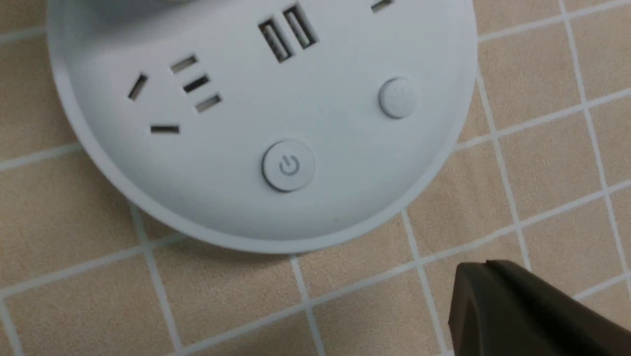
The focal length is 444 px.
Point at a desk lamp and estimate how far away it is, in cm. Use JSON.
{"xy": [339, 148], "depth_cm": 13.5}
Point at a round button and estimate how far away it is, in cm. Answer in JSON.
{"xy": [289, 166], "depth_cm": 13.0}
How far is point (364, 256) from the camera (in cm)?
17.1
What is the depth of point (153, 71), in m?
0.123
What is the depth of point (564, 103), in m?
0.190
